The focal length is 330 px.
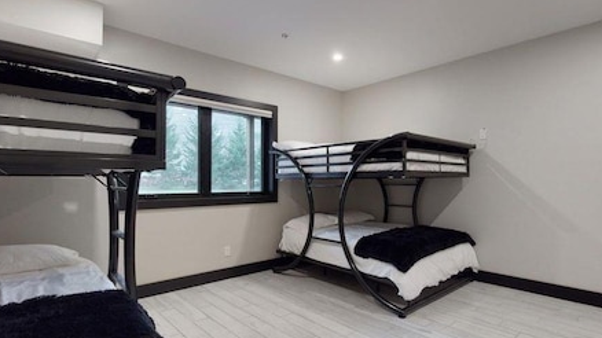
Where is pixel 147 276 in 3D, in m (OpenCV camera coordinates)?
(-1.35, 0.96, 2.94)

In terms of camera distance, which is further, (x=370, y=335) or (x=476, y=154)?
(x=476, y=154)

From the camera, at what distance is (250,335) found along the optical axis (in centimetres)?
218

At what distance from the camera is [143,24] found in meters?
2.81

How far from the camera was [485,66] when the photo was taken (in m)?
3.29

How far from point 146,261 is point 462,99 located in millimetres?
3502

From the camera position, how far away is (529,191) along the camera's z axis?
2935 mm

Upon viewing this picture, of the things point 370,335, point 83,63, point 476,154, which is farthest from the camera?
point 476,154

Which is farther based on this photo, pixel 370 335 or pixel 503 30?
pixel 503 30

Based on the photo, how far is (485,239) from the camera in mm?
3216

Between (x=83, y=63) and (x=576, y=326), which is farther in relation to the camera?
(x=576, y=326)

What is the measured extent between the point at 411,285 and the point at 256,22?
2443 mm

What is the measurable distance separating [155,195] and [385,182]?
265 centimetres

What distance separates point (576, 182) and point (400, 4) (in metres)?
2.09

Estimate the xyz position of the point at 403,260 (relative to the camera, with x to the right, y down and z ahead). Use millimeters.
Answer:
(803, 715, 2505)

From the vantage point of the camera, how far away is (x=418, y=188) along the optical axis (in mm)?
3744

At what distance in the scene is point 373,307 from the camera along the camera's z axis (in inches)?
104

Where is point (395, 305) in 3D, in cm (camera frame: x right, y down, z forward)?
(75, 108, 253)

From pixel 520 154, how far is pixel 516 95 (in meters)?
0.57

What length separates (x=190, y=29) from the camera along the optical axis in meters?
2.89

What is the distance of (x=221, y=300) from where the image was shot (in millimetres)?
2834

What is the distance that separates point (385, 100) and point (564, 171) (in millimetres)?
2085

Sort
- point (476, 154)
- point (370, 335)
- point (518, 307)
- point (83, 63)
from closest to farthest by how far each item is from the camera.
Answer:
1. point (83, 63)
2. point (370, 335)
3. point (518, 307)
4. point (476, 154)
